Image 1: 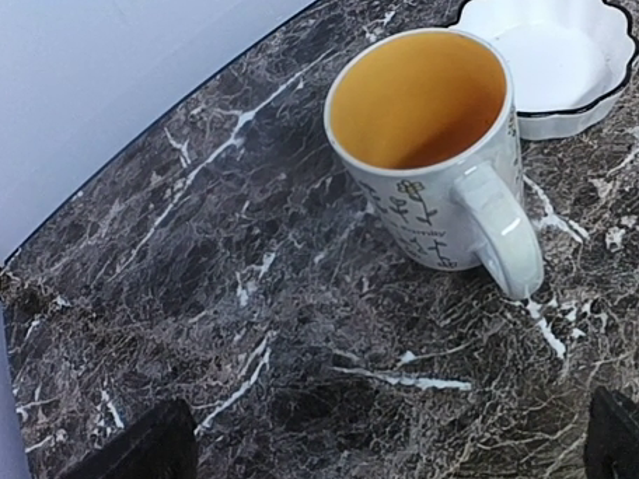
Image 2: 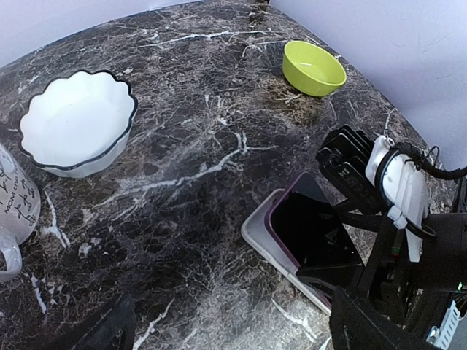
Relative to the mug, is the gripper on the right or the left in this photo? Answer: Right
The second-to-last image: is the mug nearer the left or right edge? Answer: Right
